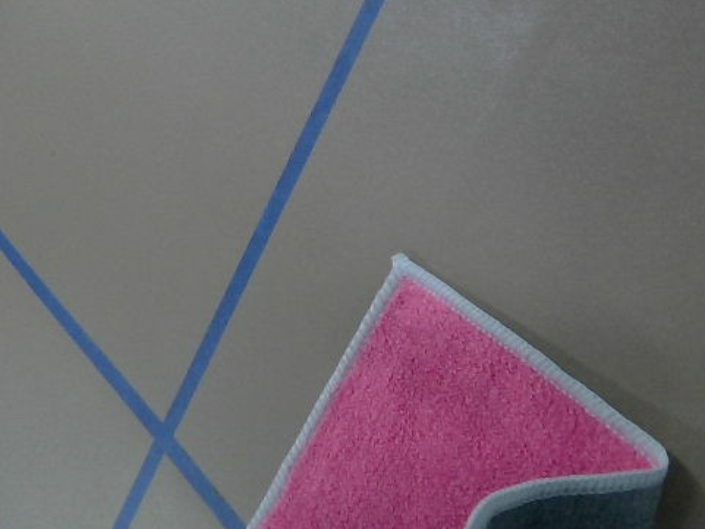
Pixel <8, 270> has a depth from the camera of 45.6 centimetres.
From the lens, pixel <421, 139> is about 27.2 centimetres away.
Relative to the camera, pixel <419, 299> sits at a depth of 26.6 centimetres.
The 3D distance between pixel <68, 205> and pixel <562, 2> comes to 31.2 centimetres.
